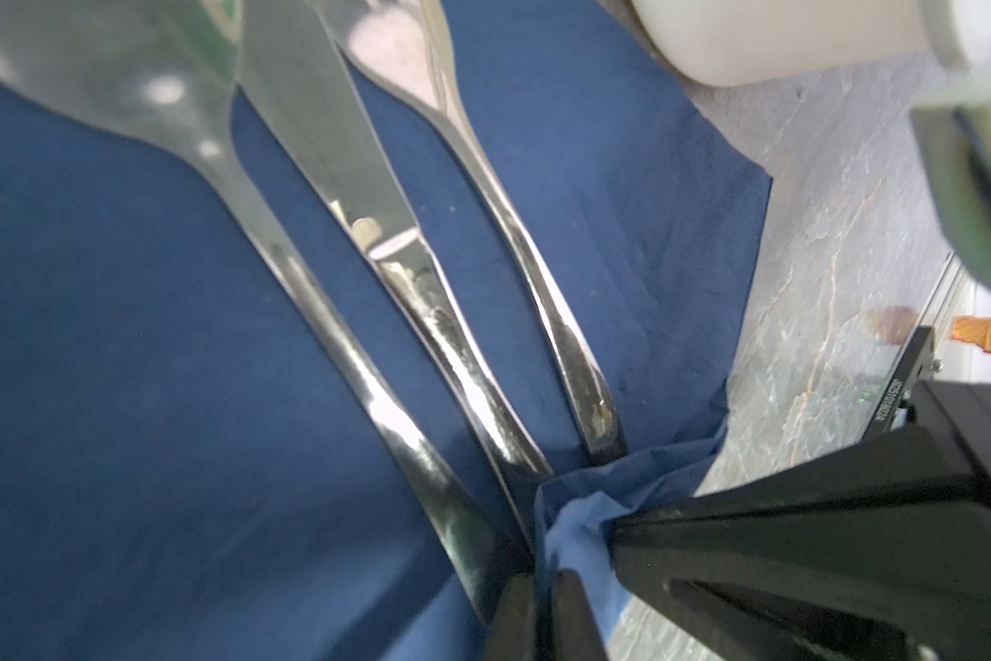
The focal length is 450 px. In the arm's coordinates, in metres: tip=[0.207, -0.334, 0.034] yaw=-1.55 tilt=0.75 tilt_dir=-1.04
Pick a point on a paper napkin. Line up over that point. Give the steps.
Paper napkin: pixel (92, 378)
Where the gripper would land: (483, 564)
Offset right in the image ~ -0.063 m
Offset up in the image ~ 0.050 m
Image right, in the arm's axes = (cos(yaw), sin(yaw)) = (cos(-1.55), sin(-1.55)) = (0.021, -1.000)
Image up, in the arm's axes = (-sin(yaw), cos(yaw)) = (1.000, 0.021)
Move = offset right * image right + offset up * image up = -0.063 * (0.021, -1.000) + 0.050 * (1.000, 0.021) = (0.049, 0.064) m
Goal = tip + move = (0.207, -0.334) + (0.049, 0.064) = (0.256, -0.270) m
Length of the move = sqrt(0.049**2 + 0.064**2) = 0.081 m
Lined up before the move (within 0.02 m)? 0.081 >= 0.02, so no
